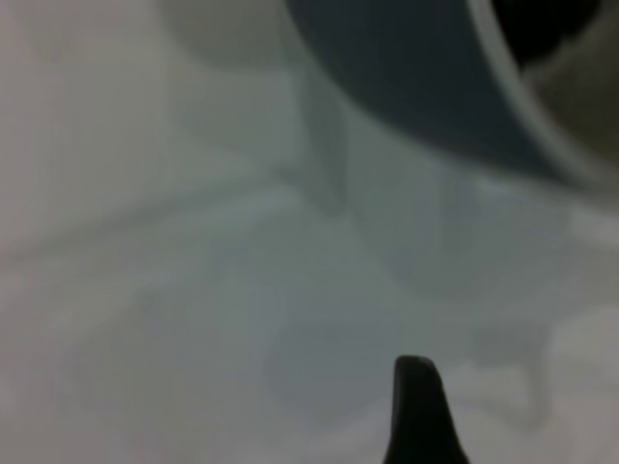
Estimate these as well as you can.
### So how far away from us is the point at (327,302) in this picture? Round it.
It's about 7in away.

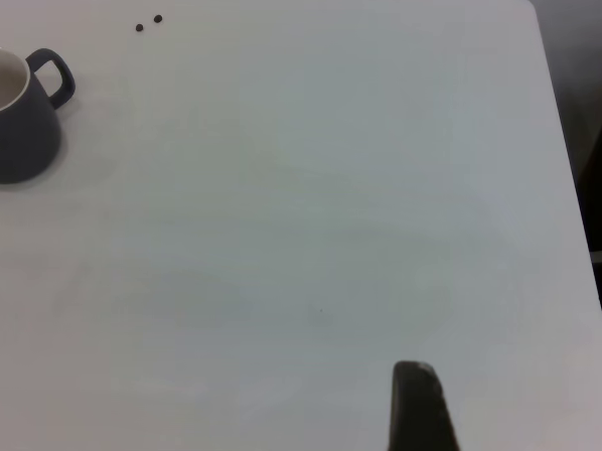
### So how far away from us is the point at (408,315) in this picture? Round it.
It's about 19in away.

